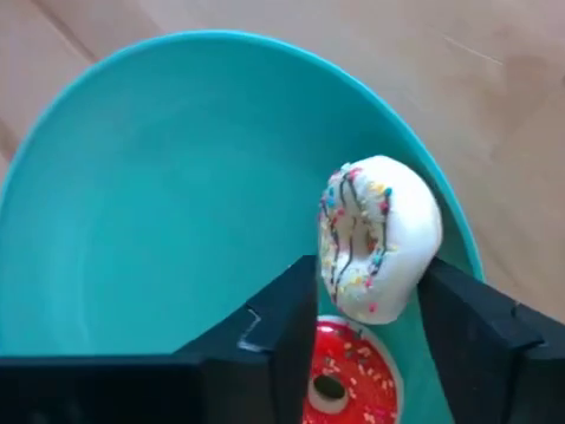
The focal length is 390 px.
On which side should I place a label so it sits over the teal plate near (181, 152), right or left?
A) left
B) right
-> A
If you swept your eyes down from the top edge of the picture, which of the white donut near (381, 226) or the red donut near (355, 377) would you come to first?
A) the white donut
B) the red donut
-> A
